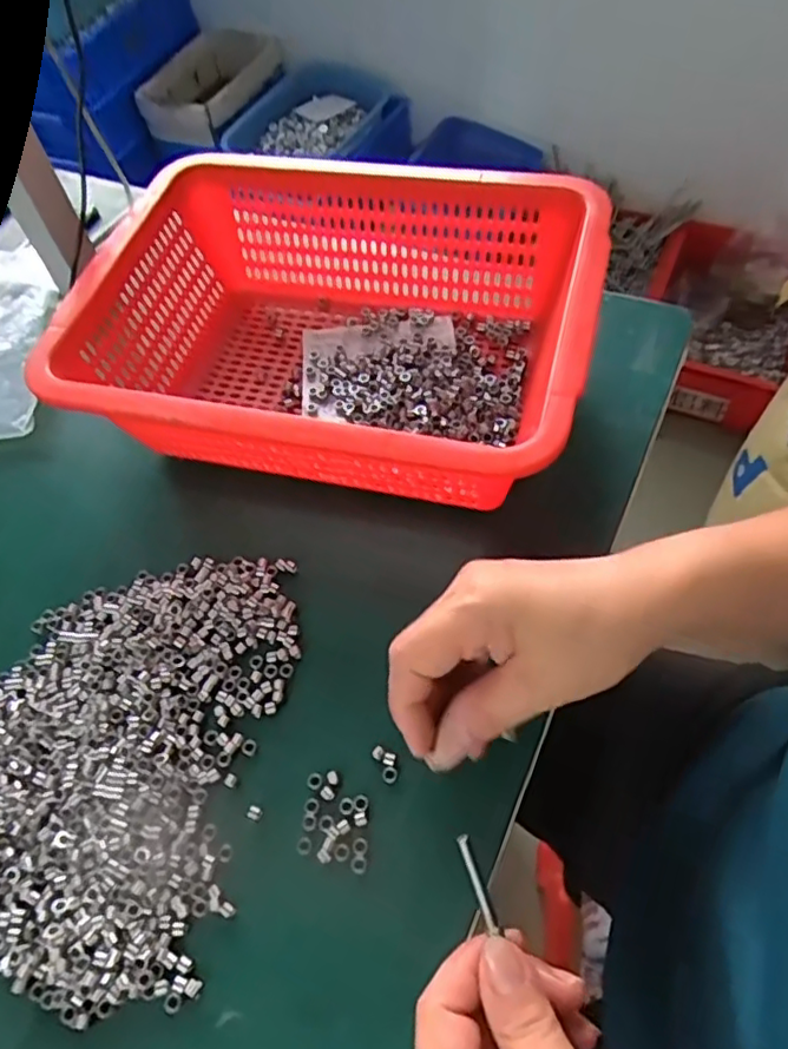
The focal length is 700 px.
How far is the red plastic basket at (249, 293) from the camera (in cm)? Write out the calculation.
Endpoints: (82, 270), (592, 361)
Physical size ≈ 32.6 cm
Size in pixels = √((592 − 82)² + (361 − 270)²) = 518 px
Distance from the camera = focal length × physical size ÷ size in pixels = 700 × 32.6 ÷ 518 = 44.1 cm
